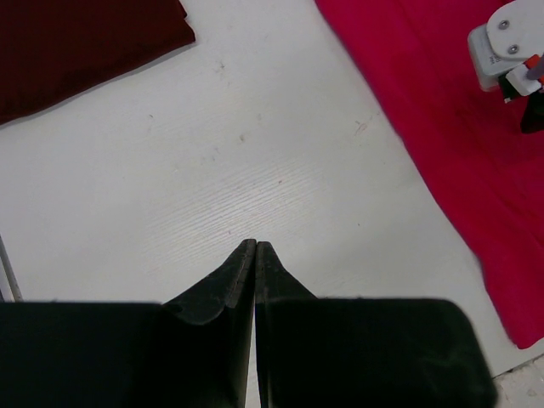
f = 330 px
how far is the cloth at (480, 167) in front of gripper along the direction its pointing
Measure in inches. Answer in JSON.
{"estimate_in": 6.8}
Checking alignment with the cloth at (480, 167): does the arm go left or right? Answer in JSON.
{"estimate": "right"}
